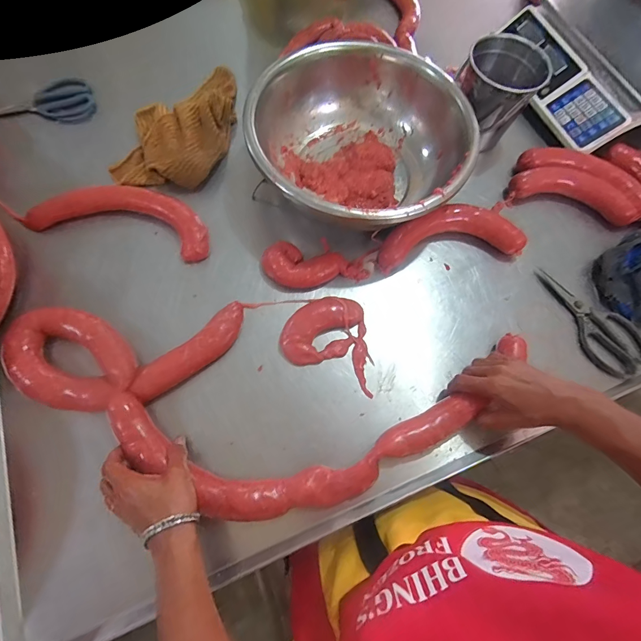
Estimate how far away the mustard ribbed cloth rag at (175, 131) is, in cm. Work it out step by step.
Edges: (216, 68), (161, 185)
Actual size ≈ 23.5 cm
Size in pixels = sqrt((216 - 161)^2 + (185 - 68)^2) = 129 px
Focal length ≈ 350 px
Distance = focal length * actual size / size in pixels = 350 * 23.5 / 129 = 63.8 cm
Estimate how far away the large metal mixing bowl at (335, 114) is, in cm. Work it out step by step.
Edges: (243, 135), (479, 135)
Actual size ≈ 38.5 cm
Size in pixels = 479 - 243 = 236 px
Distance = focal length * actual size / size in pixels = 350 * 38.5 / 236 = 57.1 cm
